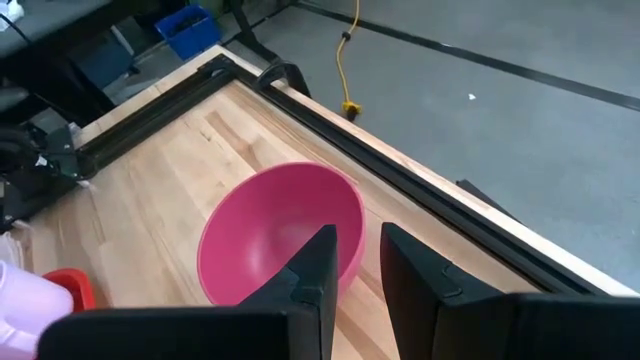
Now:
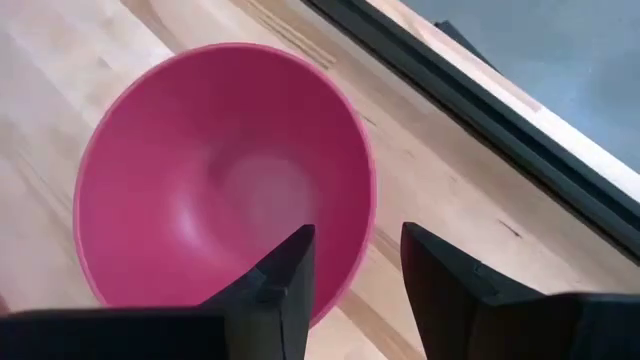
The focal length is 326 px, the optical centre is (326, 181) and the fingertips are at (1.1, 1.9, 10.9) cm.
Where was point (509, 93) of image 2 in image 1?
[472, 201]
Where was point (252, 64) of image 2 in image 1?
[306, 173]
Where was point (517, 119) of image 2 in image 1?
[472, 212]
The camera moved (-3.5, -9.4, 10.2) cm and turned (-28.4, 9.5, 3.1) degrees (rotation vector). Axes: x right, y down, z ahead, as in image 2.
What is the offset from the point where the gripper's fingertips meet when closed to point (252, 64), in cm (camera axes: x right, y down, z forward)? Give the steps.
In image 1: (306, 173)
Lens distortion: small
Corrected for the turn = (306, 173) rotated by (28.4, -9.5, -3.1) degrees = (237, -6)
Shift in y = -6 - 64 = -70 px
Pixels from centre = -6 - 181 = -187 px
Depth = (focal length * move down - pixels from centre * move ahead) / shift = (326 * (-9.4) - (-187) * 10.2) / (-70) = (-3064.4 - (-1907.4)) / (-70) = -1157 / (-70) = 16.5 cm
Right of the camera = (x - centre x) * depth / focal length = (252 - 326) * 16.5 / 326 = -3.7 cm
Down from the camera = (y - centre y) * depth / focal length = (64 - 181) * 16.5 / 326 = -5.9 cm
From the fingertips = (right, down, depth) - fingertips = (-3.7, -5.9, 16.5) - (1.1, 1.9, 10.9) = (-4.8, -7.8, 5.6) cm
Between the fingers? no
